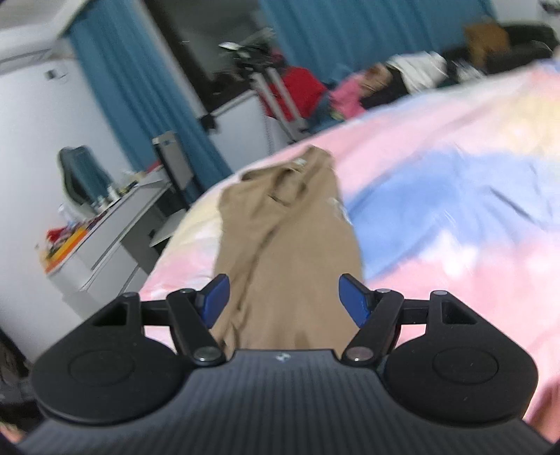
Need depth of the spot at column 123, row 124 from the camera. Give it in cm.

~167.6 cm

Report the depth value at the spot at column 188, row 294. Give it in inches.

~3.9 in

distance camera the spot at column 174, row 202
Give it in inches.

~75.4 in

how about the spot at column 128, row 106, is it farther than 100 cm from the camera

yes

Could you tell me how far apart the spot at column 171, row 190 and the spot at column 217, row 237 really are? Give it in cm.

~152.8 cm

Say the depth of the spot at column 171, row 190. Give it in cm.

~184.4 cm

